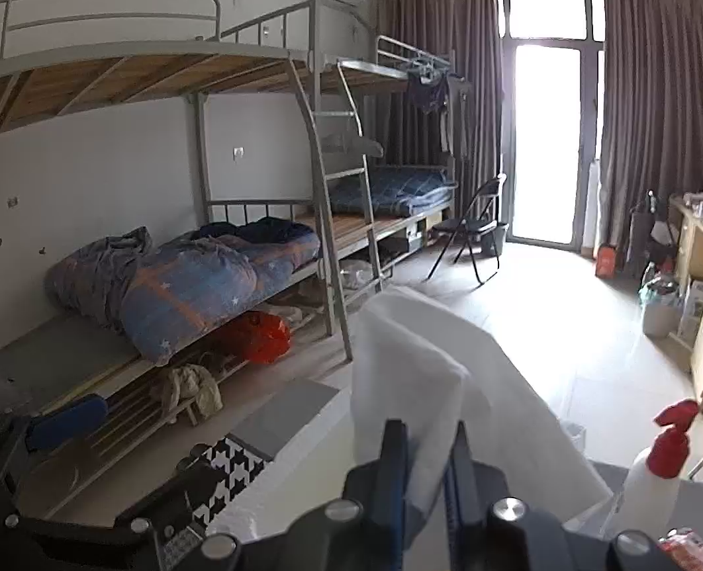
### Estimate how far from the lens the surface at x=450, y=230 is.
I'd say 3.013 m.

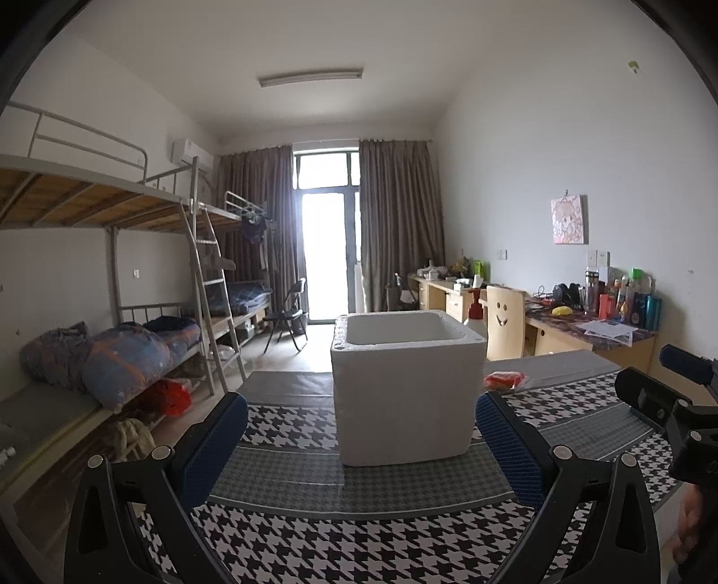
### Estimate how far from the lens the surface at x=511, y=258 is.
I'd say 2.039 m.

